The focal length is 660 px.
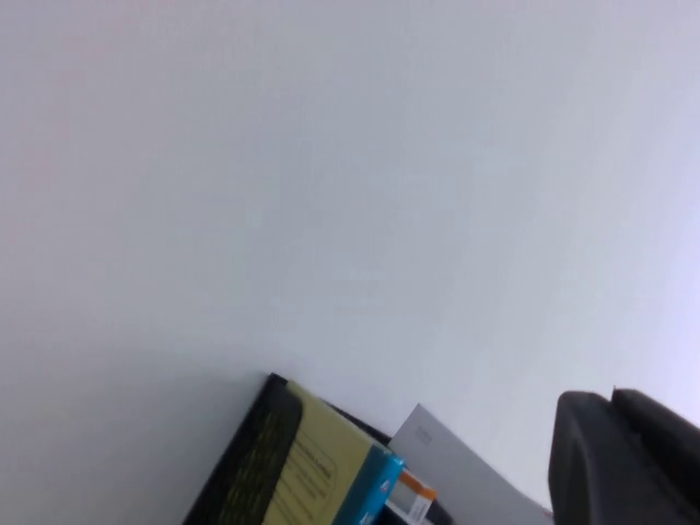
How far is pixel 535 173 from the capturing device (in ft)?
2.14

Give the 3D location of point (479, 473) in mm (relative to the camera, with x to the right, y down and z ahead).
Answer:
(90, 145, 475)

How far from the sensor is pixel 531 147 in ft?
2.10

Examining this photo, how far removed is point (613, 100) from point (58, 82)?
503mm

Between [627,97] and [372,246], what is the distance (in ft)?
1.00

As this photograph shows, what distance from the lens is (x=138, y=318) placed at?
533 millimetres

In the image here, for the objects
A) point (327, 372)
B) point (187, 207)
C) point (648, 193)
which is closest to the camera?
point (187, 207)

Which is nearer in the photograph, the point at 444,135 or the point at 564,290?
the point at 444,135

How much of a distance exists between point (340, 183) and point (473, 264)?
16.5 cm

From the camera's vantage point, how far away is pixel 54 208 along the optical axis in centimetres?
49.7

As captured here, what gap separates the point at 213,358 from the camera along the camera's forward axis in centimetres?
56.6

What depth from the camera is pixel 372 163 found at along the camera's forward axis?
0.58 meters

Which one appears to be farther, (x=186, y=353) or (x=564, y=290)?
(x=564, y=290)

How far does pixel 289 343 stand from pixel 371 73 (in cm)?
24.4

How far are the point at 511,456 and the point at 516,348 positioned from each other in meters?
0.12

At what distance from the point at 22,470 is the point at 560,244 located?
53.5cm

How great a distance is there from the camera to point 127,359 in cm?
53.8

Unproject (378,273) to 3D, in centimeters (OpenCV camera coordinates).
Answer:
(2.4, 0.4, 61.2)

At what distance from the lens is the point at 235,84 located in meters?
0.52

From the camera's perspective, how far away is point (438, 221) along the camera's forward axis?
62.3 cm

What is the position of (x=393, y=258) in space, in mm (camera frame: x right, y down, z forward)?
(37, -10, 613)

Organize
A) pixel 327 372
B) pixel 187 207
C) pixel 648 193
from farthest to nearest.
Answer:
pixel 648 193
pixel 327 372
pixel 187 207
